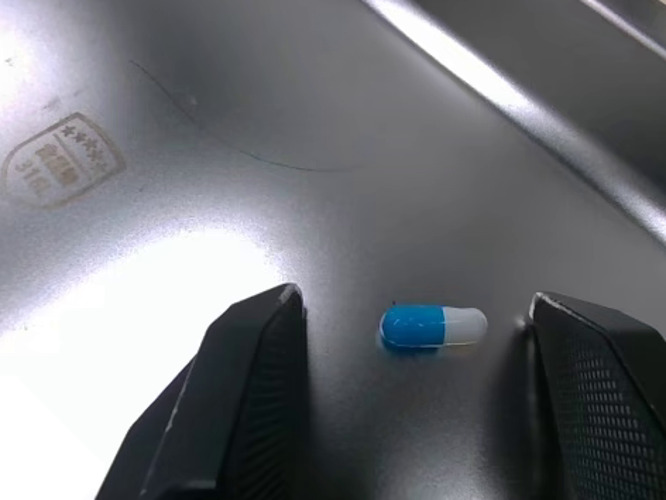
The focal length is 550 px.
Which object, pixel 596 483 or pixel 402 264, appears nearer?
pixel 596 483

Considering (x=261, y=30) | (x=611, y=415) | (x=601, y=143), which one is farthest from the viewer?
(x=261, y=30)

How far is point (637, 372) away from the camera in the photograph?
2.54 inches

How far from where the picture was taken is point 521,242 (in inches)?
4.35

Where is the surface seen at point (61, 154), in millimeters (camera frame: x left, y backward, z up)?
(57, -121, 20)

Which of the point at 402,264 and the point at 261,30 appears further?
the point at 261,30

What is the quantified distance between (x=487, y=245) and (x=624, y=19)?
0.061 meters

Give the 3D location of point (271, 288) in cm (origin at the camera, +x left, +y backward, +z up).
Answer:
(1.1, -10.3, -0.7)

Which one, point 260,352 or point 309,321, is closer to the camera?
point 260,352

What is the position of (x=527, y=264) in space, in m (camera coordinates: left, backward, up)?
(-0.039, -0.108, -0.003)

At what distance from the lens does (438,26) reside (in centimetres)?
13.5

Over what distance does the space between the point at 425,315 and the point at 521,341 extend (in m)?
0.020

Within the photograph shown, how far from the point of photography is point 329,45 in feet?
0.443

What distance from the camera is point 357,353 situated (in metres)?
0.101

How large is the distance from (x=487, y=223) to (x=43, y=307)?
0.287ft

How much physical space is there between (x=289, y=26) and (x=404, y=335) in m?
0.085

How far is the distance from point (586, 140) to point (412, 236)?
1.81 inches

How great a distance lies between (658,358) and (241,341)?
5.6 centimetres

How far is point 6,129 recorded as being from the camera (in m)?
0.124

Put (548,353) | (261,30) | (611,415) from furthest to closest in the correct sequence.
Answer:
(261,30) > (548,353) > (611,415)

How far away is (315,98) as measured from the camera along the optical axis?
12.8 centimetres

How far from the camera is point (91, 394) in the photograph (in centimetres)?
9.8

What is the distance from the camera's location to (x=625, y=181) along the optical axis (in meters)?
0.114
